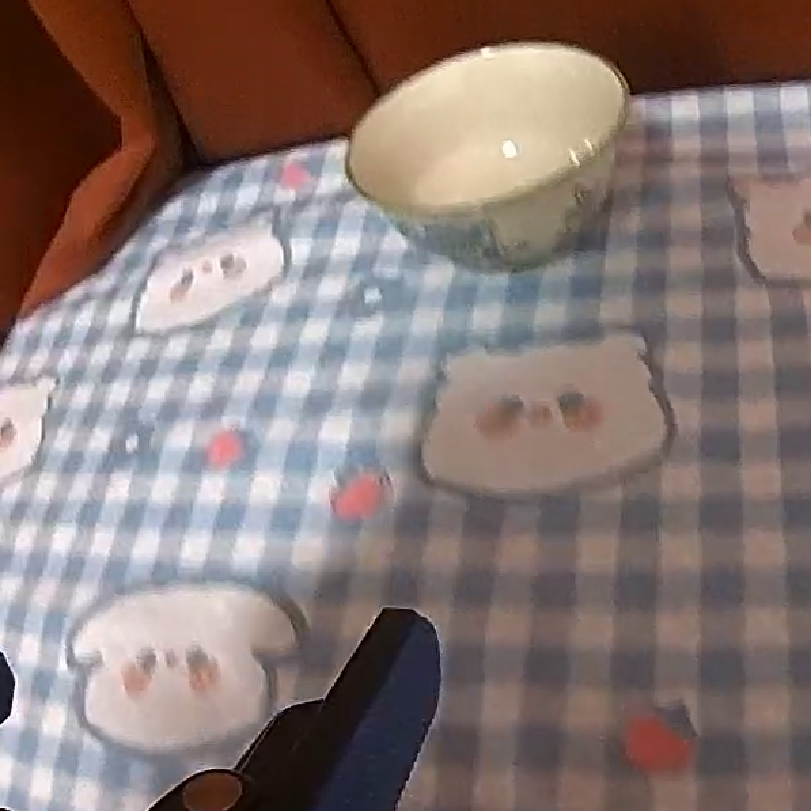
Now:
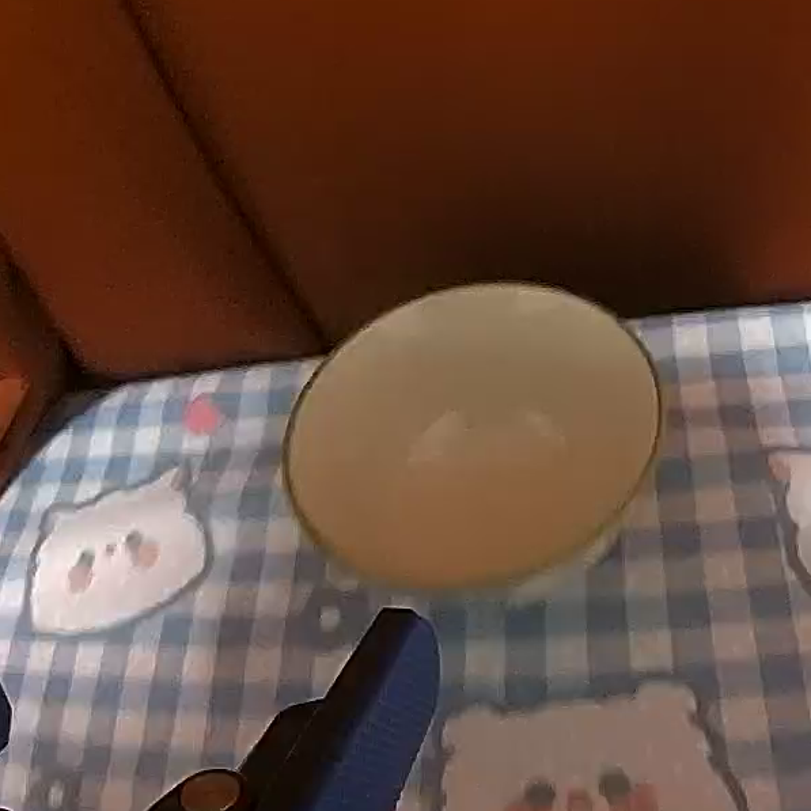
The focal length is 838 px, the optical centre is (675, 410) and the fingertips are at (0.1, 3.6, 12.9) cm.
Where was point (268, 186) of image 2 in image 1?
out of view
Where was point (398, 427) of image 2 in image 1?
[436, 143]
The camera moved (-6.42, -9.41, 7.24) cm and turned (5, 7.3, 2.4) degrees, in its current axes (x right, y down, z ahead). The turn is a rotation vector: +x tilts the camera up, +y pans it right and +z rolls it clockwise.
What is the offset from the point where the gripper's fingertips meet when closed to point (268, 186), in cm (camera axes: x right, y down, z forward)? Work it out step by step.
In image 1: out of view, so can't triangulate
Depth by eye: about 29.8 cm
Right of the camera: about -16.2 cm
Down from the camera: about -9.0 cm
Offset = (right, down, depth) - fingertips = (-16.2, -9.0, 29.8) - (0.1, 3.6, 12.9) = (-16.3, -12.6, 16.9) cm
Would the fingertips close on that exact spot? no
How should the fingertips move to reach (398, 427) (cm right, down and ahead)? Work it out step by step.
In image 1: (436, 143)
Lens distortion: too large to triangulate
Depth by eye: about 29.3 cm
Right of the camera: about -10.0 cm
Down from the camera: about 0.6 cm
Offset = (right, down, depth) - fingertips = (-10.0, 0.6, 29.3) - (0.1, 3.6, 12.9) = (-10.1, -3.0, 16.4) cm
Would the fingertips close on that exact spot? no
